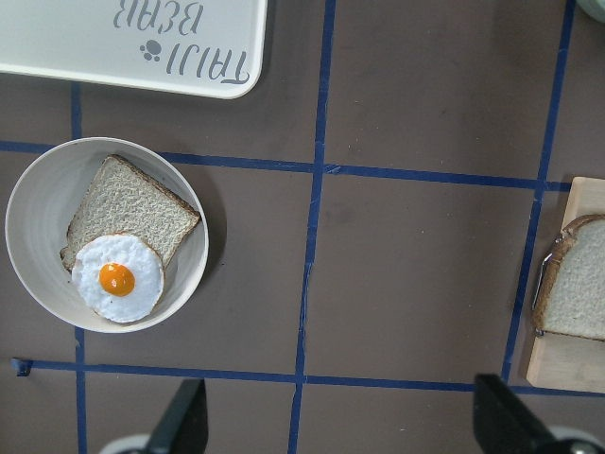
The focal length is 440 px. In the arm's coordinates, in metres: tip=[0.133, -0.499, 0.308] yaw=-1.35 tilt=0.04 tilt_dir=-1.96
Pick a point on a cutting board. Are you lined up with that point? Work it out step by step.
Cutting board: at (563, 361)
Going straight down, the gripper lands at: (306, 242)
Error right in the picture ≈ 0.284 m
Error up in the picture ≈ -0.141 m
Picture right, in the arm's axes = (cos(yaw), sin(yaw)) = (cos(-1.35), sin(-1.35)) = (0.219, -0.976)
Picture up, in the arm's axes = (-sin(yaw), cos(yaw)) = (0.976, 0.219)
Move = error right · picture right + error up · picture up = 0.284 · (0.219, -0.976) + (-0.141) · (0.976, 0.219) = (-0.075, -0.308) m
Target = tip + move = (0.133, -0.499) + (-0.075, -0.308) = (0.058, -0.807) m
Distance to move = √((-0.075)² + (-0.308)²) = 0.317 m
Lined up (within 0.02 m)? 0.317 ≥ 0.02, so no
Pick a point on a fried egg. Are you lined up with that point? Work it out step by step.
Fried egg: at (118, 271)
Going straight down, the gripper lands at: (306, 242)
Error right in the picture ≈ -0.188 m
Error up in the picture ≈ -0.019 m
Picture right, in the arm's axes = (cos(yaw), sin(yaw)) = (cos(-1.35), sin(-1.35)) = (0.219, -0.976)
Picture up, in the arm's axes = (-sin(yaw), cos(yaw)) = (0.976, 0.219)
Move = error right · picture right + error up · picture up = -0.188 · (0.219, -0.976) + (-0.019) · (0.976, 0.219) = (-0.060, 0.179) m
Target = tip + move = (0.133, -0.499) + (-0.060, 0.179) = (0.073, -0.320) m
Distance to move = √((-0.060)² + 0.179²) = 0.189 m
Lined up (within 0.02 m)? 0.189 ≥ 0.02, so no
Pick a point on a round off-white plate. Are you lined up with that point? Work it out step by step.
Round off-white plate: at (49, 191)
Going straight down, the gripper lands at: (306, 242)
Error right in the picture ≈ -0.257 m
Error up in the picture ≈ 0.061 m
Picture right, in the arm's axes = (cos(yaw), sin(yaw)) = (cos(-1.35), sin(-1.35)) = (0.219, -0.976)
Picture up, in the arm's axes = (-sin(yaw), cos(yaw)) = (0.976, 0.219)
Move = error right · picture right + error up · picture up = -0.257 · (0.219, -0.976) + 0.061 · (0.976, 0.219) = (0.003, 0.264) m
Target = tip + move = (0.133, -0.499) + (0.003, 0.264) = (0.136, -0.235) m
Distance to move = √(0.003² + 0.264²) = 0.264 m
Lined up (within 0.02 m)? 0.264 ≥ 0.02, so no
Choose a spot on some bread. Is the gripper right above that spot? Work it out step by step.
Bread: at (570, 303)
Going straight down, the gripper lands at: (306, 242)
Error right in the picture ≈ 0.276 m
Error up in the picture ≈ -0.067 m
Picture right, in the arm's axes = (cos(yaw), sin(yaw)) = (cos(-1.35), sin(-1.35)) = (0.219, -0.976)
Picture up, in the arm's axes = (-sin(yaw), cos(yaw)) = (0.976, 0.219)
Move = error right · picture right + error up · picture up = 0.276 · (0.219, -0.976) + (-0.067) · (0.976, 0.219) = (-0.005, -0.284) m
Target = tip + move = (0.133, -0.499) + (-0.005, -0.284) = (0.128, -0.783) m
Distance to move = √((-0.005)² + (-0.284)²) = 0.284 m
Lined up (within 0.02 m)? 0.284 ≥ 0.02, so no
